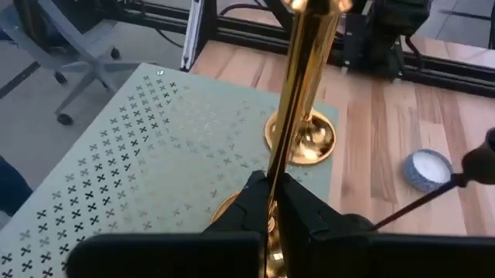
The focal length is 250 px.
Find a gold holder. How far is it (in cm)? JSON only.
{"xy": [315, 130], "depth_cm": 22.8}
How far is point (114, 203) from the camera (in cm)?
19.7
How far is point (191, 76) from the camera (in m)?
0.282
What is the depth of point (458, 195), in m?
0.375
